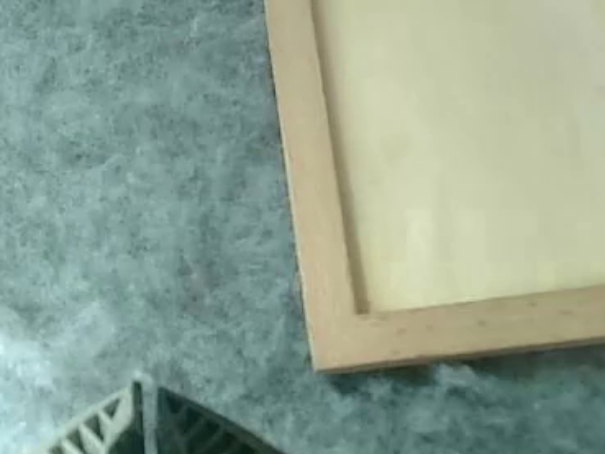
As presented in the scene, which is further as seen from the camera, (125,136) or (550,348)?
(125,136)

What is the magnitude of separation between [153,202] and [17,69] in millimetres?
49

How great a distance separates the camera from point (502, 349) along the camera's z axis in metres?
0.141

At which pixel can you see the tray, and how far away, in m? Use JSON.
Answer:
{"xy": [302, 143], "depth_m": 0.155}

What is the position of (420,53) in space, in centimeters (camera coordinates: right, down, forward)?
(2.5, -3.7, 16.8)

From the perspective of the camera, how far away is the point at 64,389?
148 mm

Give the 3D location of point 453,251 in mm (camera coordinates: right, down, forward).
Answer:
(30, 5, 153)

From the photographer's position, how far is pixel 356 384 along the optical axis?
5.79 inches

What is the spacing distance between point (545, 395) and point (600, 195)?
0.136 ft

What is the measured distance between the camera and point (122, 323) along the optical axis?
15.3 cm

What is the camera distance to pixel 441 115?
6.40 inches

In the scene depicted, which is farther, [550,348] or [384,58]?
[384,58]

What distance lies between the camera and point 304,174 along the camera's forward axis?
15.2 cm

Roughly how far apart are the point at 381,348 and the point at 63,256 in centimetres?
7.1

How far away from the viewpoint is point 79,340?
152 millimetres

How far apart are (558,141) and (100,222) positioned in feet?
0.319

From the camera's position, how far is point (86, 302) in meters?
0.154

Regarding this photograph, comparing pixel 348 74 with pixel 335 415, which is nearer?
pixel 335 415
